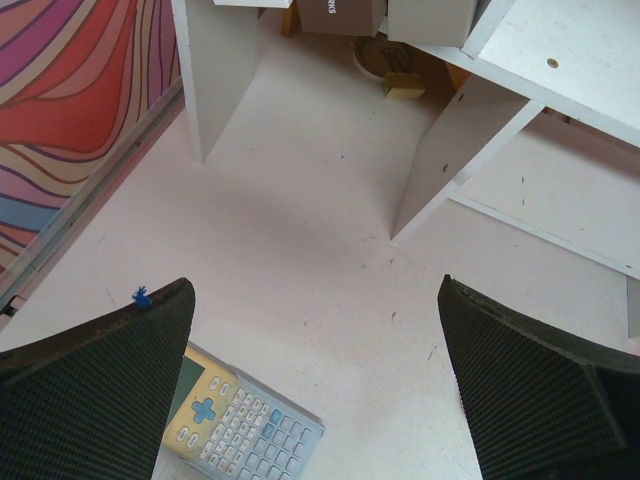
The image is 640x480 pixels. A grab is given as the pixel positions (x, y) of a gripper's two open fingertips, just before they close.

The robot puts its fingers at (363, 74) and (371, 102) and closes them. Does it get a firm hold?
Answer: No

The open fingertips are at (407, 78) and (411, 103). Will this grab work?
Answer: Yes

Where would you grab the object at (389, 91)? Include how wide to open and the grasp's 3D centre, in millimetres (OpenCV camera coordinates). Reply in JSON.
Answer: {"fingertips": [[371, 71], [401, 111]], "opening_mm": 76, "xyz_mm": [93, -207, 547]}

